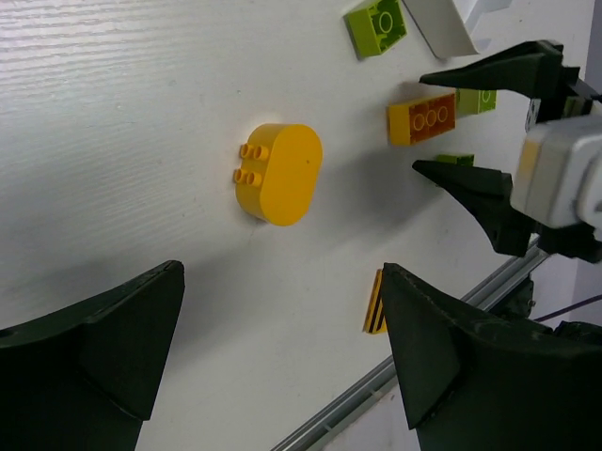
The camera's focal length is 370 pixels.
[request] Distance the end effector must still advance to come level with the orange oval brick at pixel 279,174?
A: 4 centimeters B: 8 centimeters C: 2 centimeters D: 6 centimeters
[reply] B
